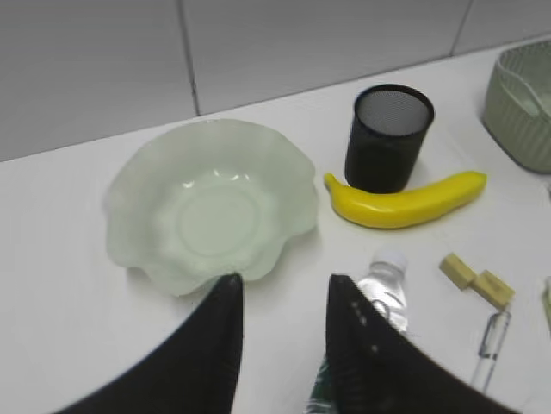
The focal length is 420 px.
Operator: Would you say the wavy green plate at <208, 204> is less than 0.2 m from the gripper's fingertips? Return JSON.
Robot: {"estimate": false}
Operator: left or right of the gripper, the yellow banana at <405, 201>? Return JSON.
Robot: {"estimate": "right"}
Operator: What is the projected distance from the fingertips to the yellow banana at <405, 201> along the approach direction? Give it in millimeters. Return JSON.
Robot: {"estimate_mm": 308}
